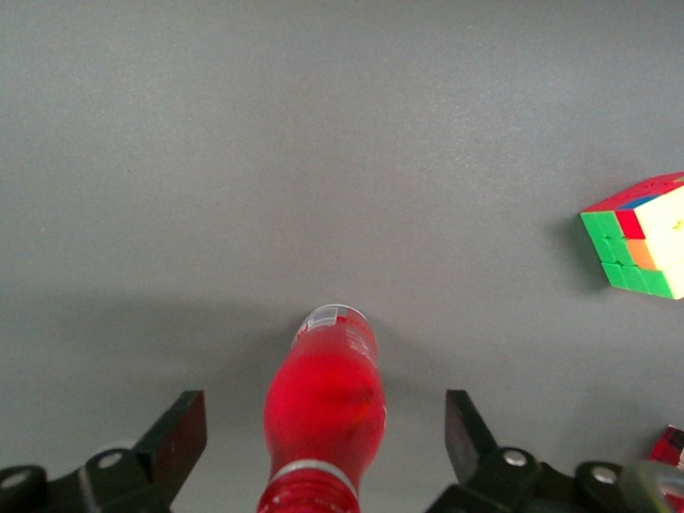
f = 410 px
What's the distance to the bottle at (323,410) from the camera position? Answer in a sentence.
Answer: In camera coordinates, the bottle at (323,410) has a depth of 14.9 cm.
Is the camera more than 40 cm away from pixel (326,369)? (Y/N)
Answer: N
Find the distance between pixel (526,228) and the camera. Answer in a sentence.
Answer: Pixel (526,228) is at a depth of 27.6 cm.
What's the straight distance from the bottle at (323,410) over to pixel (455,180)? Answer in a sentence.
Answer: A straight line from the bottle at (323,410) to pixel (455,180) would be 18.3 cm long.
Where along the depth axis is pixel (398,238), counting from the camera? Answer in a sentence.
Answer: The camera sees pixel (398,238) at a depth of 27.7 cm.
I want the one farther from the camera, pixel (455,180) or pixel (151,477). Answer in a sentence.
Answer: In this photo, of pixel (455,180) and pixel (151,477), the more distant one is pixel (455,180).
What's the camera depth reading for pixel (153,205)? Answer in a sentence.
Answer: The distance between the lens and pixel (153,205) is 27.6 cm.
